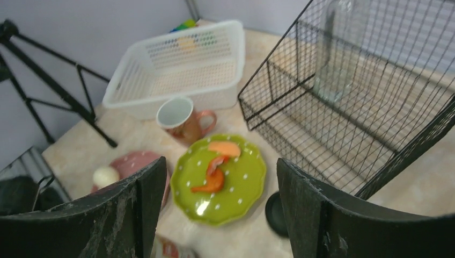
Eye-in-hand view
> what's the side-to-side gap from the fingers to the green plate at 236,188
2.1 cm to the right.
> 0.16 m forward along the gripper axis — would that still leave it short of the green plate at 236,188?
No.
